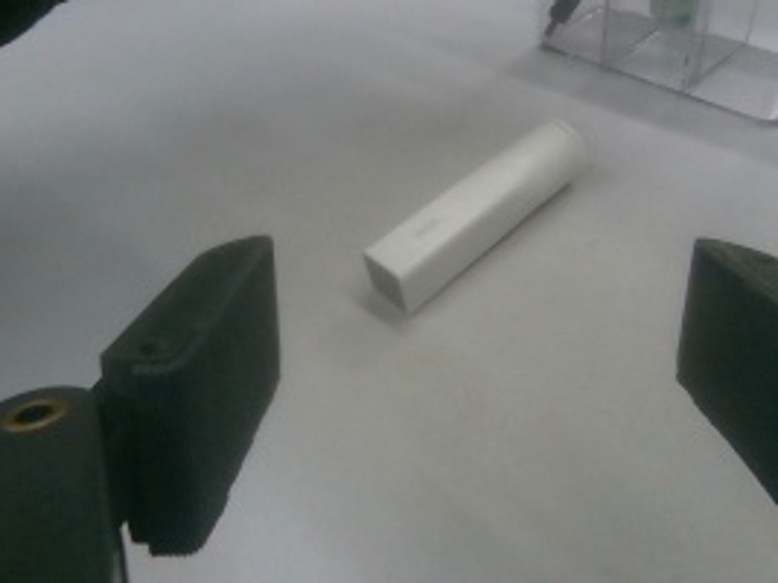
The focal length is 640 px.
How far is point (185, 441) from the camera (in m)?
0.067
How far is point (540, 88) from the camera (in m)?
0.299
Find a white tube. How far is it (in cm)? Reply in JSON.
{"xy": [476, 217], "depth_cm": 20.8}
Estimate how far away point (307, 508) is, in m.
0.164
